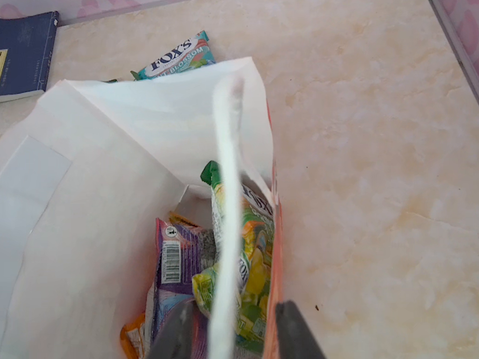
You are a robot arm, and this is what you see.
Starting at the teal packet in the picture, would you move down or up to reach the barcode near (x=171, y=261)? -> Down.
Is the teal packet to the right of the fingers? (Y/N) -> N.
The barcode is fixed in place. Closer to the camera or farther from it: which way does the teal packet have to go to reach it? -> Closer.
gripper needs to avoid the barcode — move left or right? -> Right.
